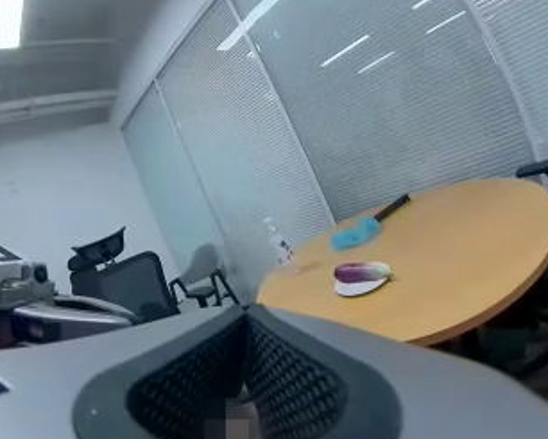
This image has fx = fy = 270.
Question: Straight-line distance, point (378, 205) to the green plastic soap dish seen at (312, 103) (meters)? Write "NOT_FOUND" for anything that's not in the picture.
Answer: NOT_FOUND

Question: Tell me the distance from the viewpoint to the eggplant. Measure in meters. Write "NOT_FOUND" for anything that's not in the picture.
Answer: Looks like 0.70 metres.

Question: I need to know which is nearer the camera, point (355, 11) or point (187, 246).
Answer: Point (355, 11) is nearer the lens.

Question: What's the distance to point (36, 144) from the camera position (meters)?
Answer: Estimated at 2.26 metres.

